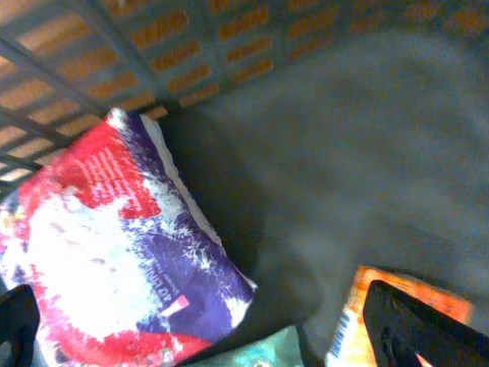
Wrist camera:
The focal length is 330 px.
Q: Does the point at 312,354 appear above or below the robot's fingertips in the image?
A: below
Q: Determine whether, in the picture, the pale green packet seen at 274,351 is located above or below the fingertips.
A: below
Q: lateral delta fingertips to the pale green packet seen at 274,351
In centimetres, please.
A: right: 4.3 centimetres
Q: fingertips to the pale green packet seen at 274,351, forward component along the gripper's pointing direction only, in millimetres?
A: approx. 63 millimetres
